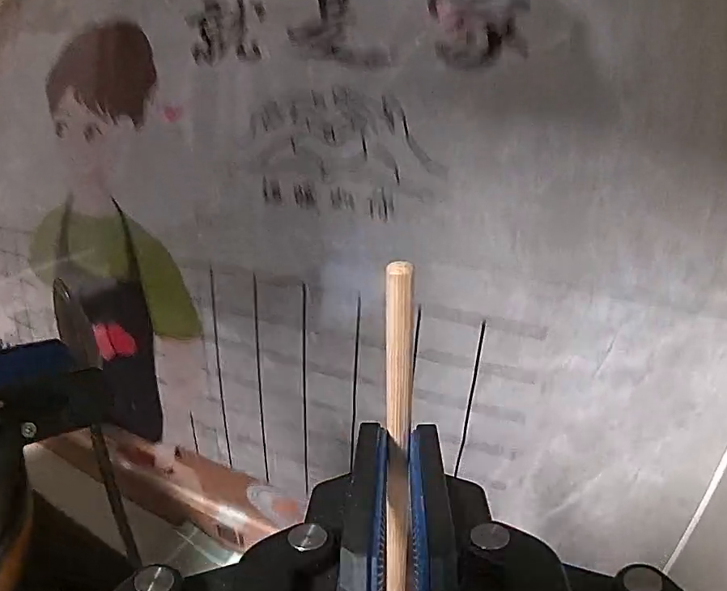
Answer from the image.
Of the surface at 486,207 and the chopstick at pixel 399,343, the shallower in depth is the chopstick at pixel 399,343.
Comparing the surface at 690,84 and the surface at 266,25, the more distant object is the surface at 266,25.
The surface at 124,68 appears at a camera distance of 0.347 meters.
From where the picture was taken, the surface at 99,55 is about 0.354 meters away.
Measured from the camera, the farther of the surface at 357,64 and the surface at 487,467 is the surface at 487,467.
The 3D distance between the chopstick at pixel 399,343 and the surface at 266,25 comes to 0.270 meters.
